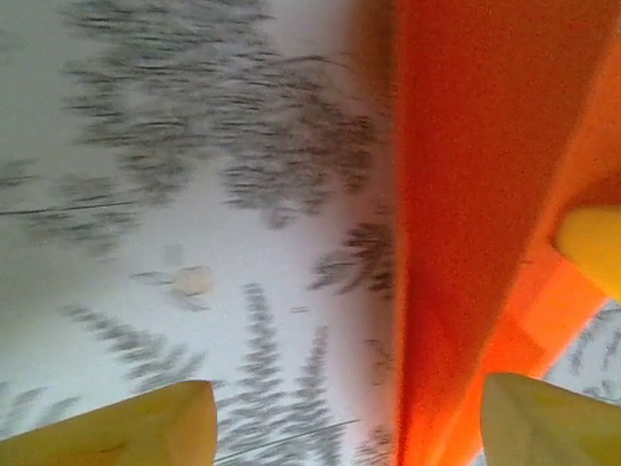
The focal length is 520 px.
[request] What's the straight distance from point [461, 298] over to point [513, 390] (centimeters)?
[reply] 6.1
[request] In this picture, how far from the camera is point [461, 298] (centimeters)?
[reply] 14.1
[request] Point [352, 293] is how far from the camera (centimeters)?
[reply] 15.9
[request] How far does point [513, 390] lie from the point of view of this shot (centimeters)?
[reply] 8.1
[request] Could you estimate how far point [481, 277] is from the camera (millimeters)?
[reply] 134
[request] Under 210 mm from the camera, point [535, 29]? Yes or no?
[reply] yes
